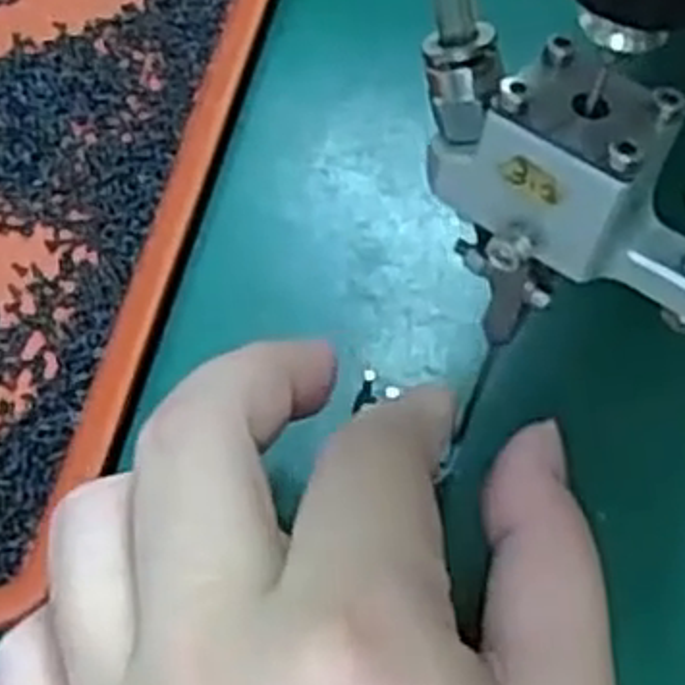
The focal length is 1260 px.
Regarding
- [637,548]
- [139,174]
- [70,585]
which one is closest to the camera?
[70,585]

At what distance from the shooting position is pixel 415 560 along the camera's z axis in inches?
7.72

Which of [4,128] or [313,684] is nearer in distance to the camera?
[313,684]

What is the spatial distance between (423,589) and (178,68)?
187 millimetres

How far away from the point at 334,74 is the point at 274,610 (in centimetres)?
18.2

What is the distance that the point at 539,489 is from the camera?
0.246 meters

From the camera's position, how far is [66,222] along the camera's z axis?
1.005 feet

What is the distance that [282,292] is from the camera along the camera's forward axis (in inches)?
11.88

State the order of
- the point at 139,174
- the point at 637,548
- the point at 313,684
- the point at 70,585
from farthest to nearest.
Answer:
the point at 139,174, the point at 637,548, the point at 70,585, the point at 313,684

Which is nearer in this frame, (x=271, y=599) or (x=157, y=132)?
(x=271, y=599)

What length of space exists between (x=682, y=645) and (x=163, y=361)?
0.127 m

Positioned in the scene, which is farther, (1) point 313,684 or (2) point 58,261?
(2) point 58,261

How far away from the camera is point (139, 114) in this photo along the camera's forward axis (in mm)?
324

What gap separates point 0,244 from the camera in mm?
302

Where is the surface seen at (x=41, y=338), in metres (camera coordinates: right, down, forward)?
(-0.070, -0.001, 0.291)

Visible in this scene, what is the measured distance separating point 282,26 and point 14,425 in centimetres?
13.1

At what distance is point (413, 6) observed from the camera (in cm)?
34.6

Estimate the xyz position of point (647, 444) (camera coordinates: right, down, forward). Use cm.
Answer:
(6.8, 2.3, 28.8)

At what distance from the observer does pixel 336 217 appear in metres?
0.316

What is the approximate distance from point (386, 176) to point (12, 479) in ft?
0.400

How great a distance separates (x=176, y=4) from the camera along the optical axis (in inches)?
13.55

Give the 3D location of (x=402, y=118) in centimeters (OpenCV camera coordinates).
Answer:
(1.6, -5.9, 33.1)

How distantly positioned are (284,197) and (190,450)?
121 millimetres
